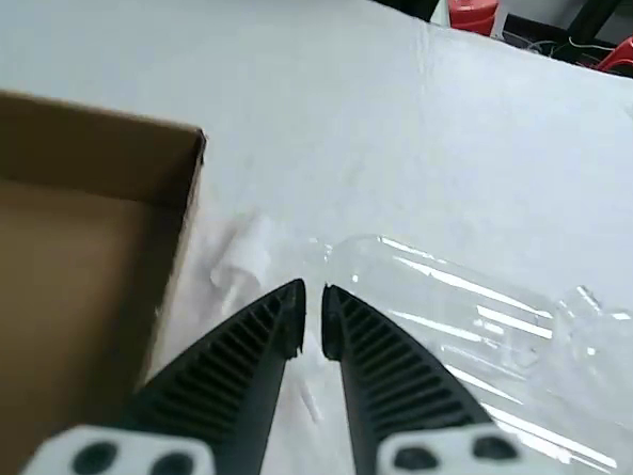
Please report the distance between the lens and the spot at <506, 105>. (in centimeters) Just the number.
39.3
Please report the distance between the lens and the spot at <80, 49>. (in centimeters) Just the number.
31.3
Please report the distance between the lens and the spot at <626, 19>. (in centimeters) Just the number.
176.5
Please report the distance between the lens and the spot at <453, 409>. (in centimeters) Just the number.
8.8
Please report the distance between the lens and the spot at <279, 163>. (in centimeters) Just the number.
28.7
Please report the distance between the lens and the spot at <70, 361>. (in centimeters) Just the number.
19.8
